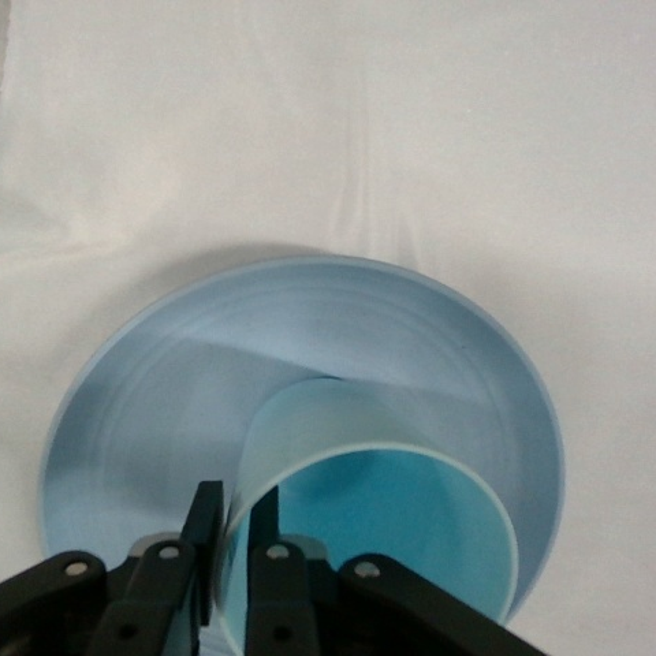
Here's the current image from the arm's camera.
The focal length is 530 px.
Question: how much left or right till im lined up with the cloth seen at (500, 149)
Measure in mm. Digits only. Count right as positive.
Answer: +96

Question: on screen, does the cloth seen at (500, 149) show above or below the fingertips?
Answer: above

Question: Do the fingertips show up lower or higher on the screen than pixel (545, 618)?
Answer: higher

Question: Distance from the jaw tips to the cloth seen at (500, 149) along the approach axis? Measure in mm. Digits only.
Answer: 42

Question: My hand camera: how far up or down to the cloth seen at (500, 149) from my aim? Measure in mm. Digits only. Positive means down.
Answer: -127

